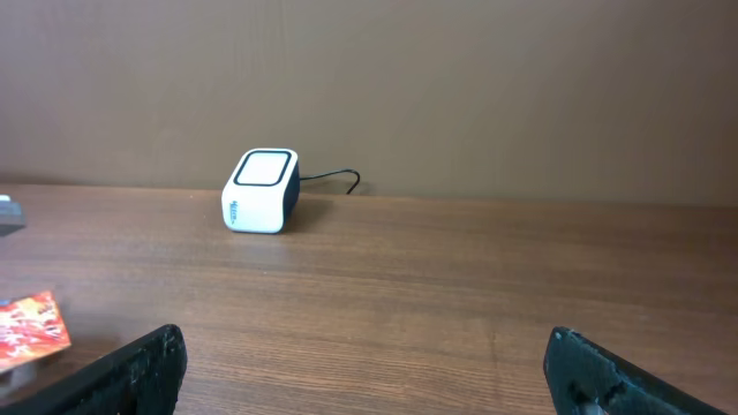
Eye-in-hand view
Q: gripper pushed 40 cm where it points... still short of the red packet? Return a boolean.
A: false
Q: Based on this wrist cam shot, is the red packet left of where the TCP is now? Return a boolean.
A: true
